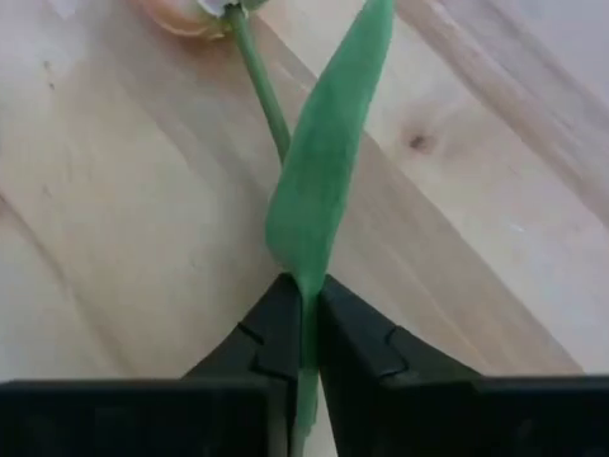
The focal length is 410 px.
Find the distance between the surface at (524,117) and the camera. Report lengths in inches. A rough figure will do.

5 inches

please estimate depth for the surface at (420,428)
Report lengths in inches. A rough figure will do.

2 inches

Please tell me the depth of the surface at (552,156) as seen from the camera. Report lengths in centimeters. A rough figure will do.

12 centimeters

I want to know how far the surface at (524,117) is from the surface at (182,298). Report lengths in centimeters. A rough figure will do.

11 centimeters

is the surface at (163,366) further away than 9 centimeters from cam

Yes

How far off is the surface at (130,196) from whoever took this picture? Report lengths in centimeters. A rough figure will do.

11 centimeters

